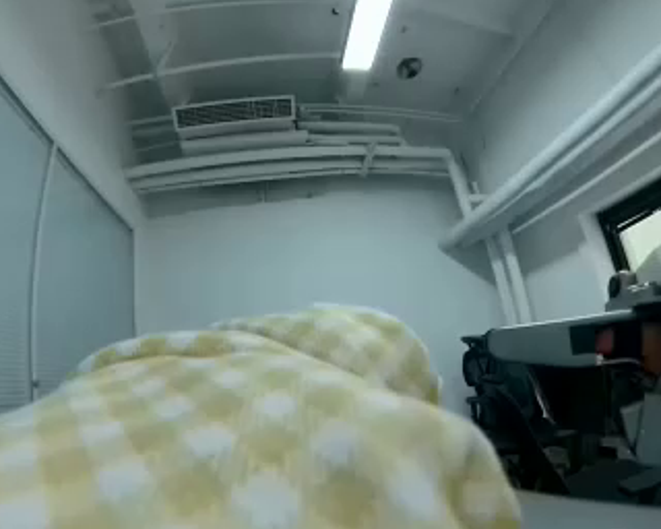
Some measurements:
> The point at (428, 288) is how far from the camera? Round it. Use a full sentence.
The estimated depth of the point at (428, 288) from the camera is 107 in.
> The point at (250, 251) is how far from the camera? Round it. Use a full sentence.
The estimated depth of the point at (250, 251) from the camera is 99 in.
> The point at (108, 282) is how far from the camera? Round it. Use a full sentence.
The estimated depth of the point at (108, 282) from the camera is 64 in.
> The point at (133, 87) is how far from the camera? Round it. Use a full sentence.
The estimated depth of the point at (133, 87) from the camera is 82 in.
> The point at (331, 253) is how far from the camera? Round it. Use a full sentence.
The estimated depth of the point at (331, 253) from the camera is 104 in.
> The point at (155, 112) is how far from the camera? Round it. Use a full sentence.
The estimated depth of the point at (155, 112) from the camera is 93 in.
